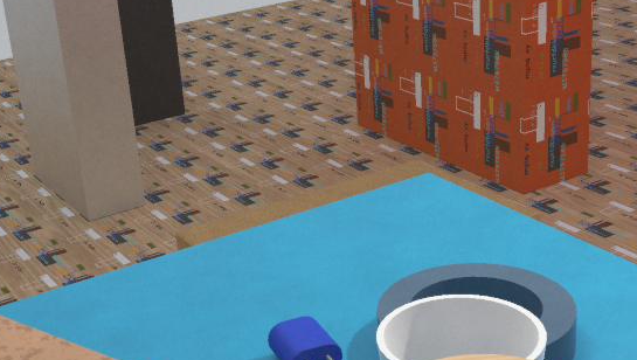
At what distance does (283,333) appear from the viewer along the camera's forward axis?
2.025 ft

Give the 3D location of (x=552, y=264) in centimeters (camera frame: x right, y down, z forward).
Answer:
(15.5, 5.6, 71.9)

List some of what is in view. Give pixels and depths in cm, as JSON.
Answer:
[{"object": "plug", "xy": [305, 348], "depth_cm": 59.8}]

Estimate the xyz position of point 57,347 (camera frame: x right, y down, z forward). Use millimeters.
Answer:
(-64, 41, 267)

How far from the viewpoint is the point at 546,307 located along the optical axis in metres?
0.617

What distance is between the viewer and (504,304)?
47.5cm

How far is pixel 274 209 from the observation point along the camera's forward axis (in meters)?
2.146

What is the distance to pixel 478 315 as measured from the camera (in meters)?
0.483

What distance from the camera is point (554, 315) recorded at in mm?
609

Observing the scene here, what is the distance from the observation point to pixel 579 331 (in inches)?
25.10

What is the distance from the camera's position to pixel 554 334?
589mm
